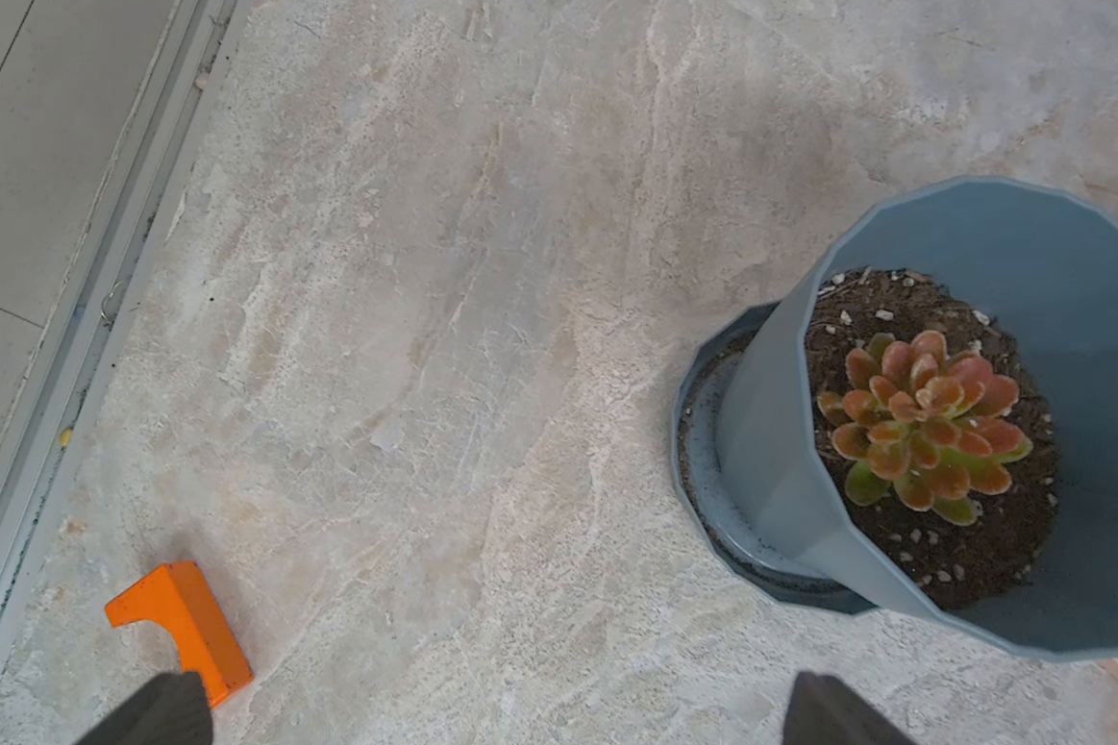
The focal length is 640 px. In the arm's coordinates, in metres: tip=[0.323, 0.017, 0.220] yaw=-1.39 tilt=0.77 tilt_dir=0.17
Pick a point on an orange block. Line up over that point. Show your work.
Orange block: at (189, 621)
Where the gripper would land: (494, 591)
Error right in the picture ≈ -0.127 m
Error up in the picture ≈ -0.008 m
Picture right, in the arm's axes = (cos(yaw), sin(yaw)) = (cos(-1.39), sin(-1.39)) = (0.180, -0.984)
Picture up, in the arm's axes = (-sin(yaw), cos(yaw)) = (0.984, 0.180)
Move = error right · picture right + error up · picture up = -0.127 · (0.180, -0.984) + (-0.008) · (0.984, 0.180) = (-0.031, 0.124) m
Goal = tip + move = (0.323, 0.017) + (-0.031, 0.124) = (0.292, 0.141) m
Length of the move = √((-0.031)² + 0.124²) = 0.128 m
Lined up to begin with (within 0.02 m)? 0.128 ≥ 0.02, so no
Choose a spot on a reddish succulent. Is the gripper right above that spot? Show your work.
Reddish succulent: at (923, 426)
Where the gripper would land: (494, 591)
Error right in the picture ≈ 0.150 m
Error up in the picture ≈ 0.056 m
Picture right, in the arm's axes = (cos(yaw), sin(yaw)) = (cos(-1.39), sin(-1.39)) = (0.180, -0.984)
Picture up, in the arm's axes = (-sin(yaw), cos(yaw)) = (0.984, 0.180)
Move = error right · picture right + error up · picture up = 0.150 · (0.180, -0.984) + 0.056 · (0.984, 0.180) = (0.082, -0.138) m
Goal = tip + move = (0.323, 0.017) + (0.082, -0.138) = (0.405, -0.121) m
Length of the move = √(0.082² + (-0.138)²) = 0.161 m
Lined up (within 0.02 m)? 0.161 ≥ 0.02, so no
